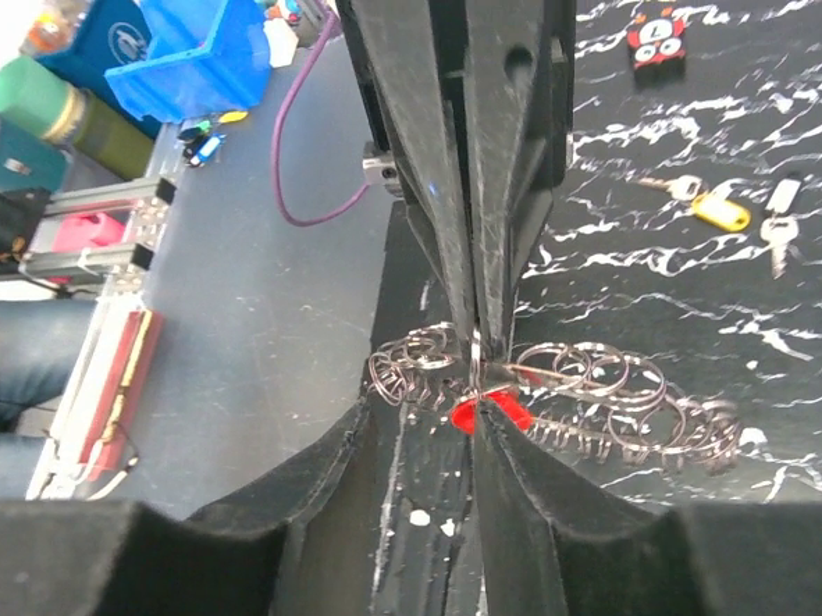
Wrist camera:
The yellow-tagged key at (715, 209), relative to the gripper: left side or right side? Answer: right
State whether the silver key at (778, 230) appears left or right of the gripper. Answer: right
How far forward is the silver key at (778, 230), measured from the fingertips along where the gripper points? I need it in inches. Digits only. Answer: 11.0
